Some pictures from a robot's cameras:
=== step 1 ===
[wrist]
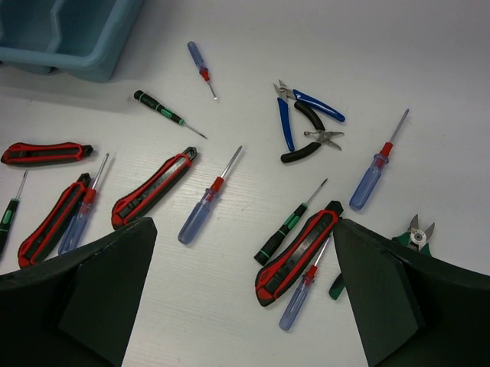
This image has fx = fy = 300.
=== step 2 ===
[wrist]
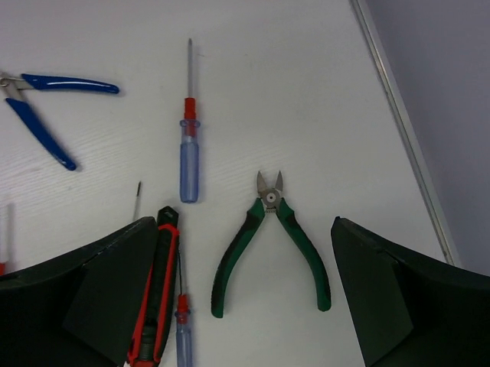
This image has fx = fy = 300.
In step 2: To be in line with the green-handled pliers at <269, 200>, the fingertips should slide 2.6 cm right.
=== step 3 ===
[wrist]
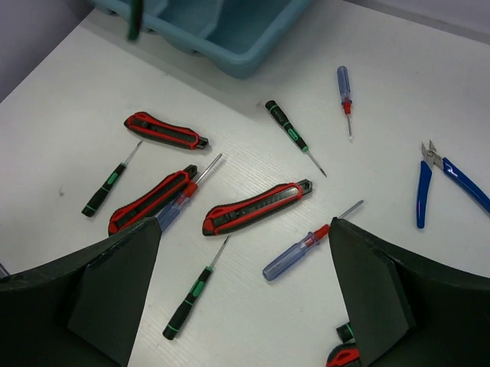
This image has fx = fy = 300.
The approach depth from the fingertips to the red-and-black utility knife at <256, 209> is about 15.5 cm.
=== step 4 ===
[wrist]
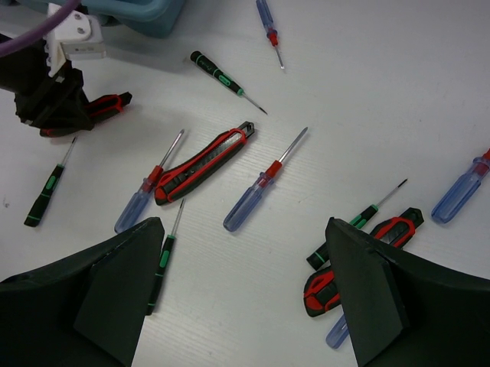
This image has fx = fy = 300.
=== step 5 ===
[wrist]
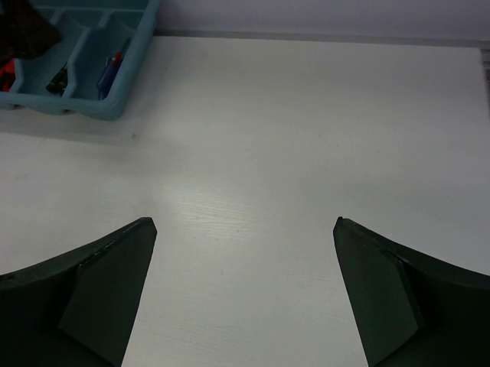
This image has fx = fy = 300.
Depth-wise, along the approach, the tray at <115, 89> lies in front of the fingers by 36.0 cm.
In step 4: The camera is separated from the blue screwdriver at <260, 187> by 36.1 cm.
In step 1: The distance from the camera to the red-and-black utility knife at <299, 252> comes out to 37.1 cm.
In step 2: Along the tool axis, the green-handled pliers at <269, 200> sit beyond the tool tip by 10.1 cm.
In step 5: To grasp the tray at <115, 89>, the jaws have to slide left.
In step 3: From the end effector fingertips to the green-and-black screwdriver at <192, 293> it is 26.8 cm.
